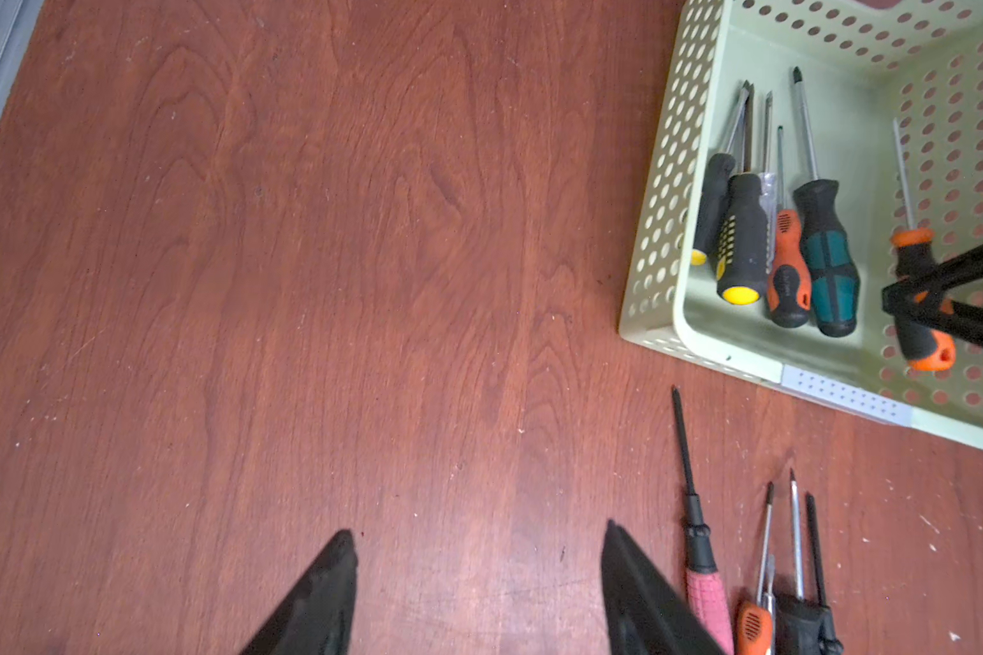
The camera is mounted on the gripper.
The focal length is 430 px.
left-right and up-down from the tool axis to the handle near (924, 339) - 26.2 centimetres to the right, 5.0 centimetres down
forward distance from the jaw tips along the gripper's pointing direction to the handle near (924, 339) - 15.4 centimetres
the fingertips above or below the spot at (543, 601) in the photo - above
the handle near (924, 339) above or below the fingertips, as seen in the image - above
